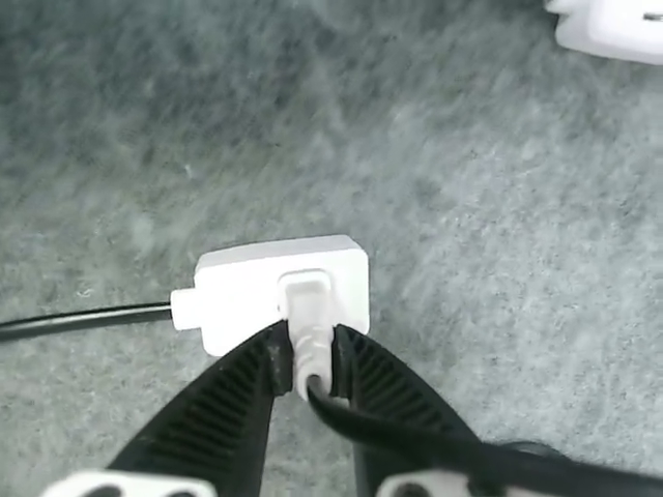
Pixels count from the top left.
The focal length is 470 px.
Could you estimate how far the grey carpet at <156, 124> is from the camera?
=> 0.124 m.
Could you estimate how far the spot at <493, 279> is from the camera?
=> 0.166 m.
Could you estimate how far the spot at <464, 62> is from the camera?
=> 0.137 m.
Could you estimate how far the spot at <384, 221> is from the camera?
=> 0.149 m.
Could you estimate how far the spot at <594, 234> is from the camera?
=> 0.170 m.
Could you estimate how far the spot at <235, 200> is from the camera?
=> 0.136 m.
